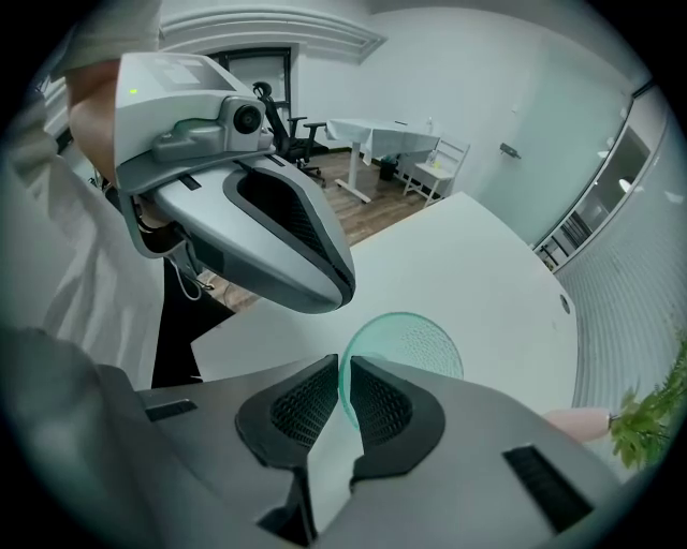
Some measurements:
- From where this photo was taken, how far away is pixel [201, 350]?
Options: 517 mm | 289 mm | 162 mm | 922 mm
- 162 mm
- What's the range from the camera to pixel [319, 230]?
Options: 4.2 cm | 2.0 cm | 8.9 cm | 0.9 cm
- 8.9 cm
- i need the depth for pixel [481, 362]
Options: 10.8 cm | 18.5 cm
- 18.5 cm
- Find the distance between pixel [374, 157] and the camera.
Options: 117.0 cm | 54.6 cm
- 117.0 cm
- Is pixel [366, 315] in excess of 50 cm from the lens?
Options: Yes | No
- No
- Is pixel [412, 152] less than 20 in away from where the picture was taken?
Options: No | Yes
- No
